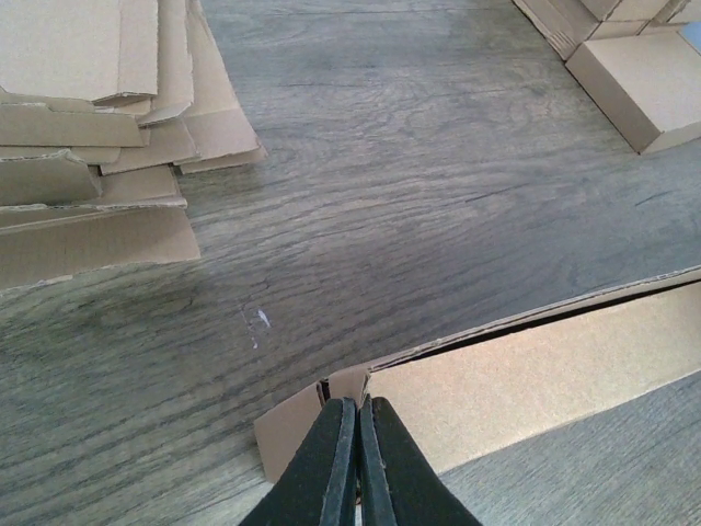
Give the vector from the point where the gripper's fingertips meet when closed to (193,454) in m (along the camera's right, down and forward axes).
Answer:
(-0.081, 0.058, 0.116)

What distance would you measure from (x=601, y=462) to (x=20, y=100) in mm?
395

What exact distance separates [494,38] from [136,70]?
0.383 meters

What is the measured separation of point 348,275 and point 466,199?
128 mm

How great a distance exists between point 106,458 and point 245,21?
0.350 meters

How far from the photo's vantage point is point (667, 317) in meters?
0.160

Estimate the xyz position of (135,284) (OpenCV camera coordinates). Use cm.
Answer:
(-12.4, 1.0, 24.1)

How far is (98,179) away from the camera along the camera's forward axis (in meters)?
0.247

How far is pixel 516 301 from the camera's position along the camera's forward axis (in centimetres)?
31.4

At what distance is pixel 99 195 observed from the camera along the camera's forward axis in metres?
0.239

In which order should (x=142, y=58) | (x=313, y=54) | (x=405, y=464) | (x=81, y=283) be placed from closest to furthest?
(x=405, y=464) < (x=81, y=283) < (x=142, y=58) < (x=313, y=54)

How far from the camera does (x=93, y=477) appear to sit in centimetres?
19.5

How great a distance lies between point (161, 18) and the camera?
30.1cm

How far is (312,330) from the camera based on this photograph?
0.259 meters

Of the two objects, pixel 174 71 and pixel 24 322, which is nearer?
pixel 24 322

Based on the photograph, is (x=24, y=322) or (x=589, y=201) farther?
(x=589, y=201)

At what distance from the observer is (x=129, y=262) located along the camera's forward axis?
0.700 feet

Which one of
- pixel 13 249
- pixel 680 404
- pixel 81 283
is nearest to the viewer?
pixel 13 249

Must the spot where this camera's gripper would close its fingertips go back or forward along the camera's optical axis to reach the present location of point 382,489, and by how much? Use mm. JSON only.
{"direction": "back", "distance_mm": 38}

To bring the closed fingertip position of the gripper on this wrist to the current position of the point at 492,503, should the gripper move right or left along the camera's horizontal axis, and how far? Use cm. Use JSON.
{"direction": "right", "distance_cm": 7.8}

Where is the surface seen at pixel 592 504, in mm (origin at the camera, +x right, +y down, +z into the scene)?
(145, 146, 260)

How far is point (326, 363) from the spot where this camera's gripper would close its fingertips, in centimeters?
16.0

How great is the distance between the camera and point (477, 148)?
1.250 feet

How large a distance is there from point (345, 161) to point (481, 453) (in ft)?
0.835

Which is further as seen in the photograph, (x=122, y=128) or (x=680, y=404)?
(x=680, y=404)

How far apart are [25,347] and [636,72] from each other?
23.50 inches

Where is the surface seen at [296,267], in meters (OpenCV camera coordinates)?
(-0.038, 0.001, 0.275)
